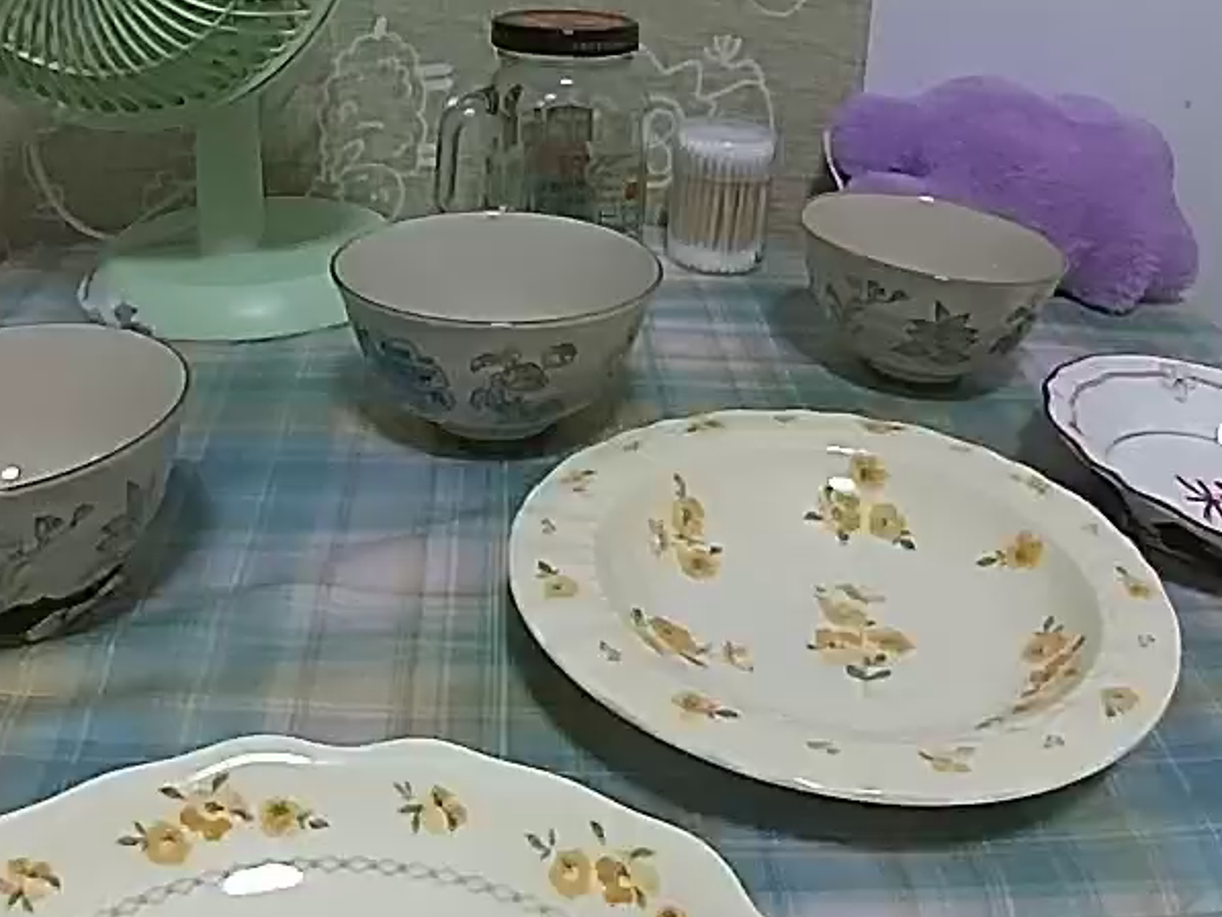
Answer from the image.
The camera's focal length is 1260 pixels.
The side of the image the large bowl near (496, 328) must move toward to reach the round yellow-flower plate near (825, 604) is the right.
The round yellow-flower plate near (825, 604) is the target; the vertical direction the large bowl near (496, 328) needs to travel in the image is down.
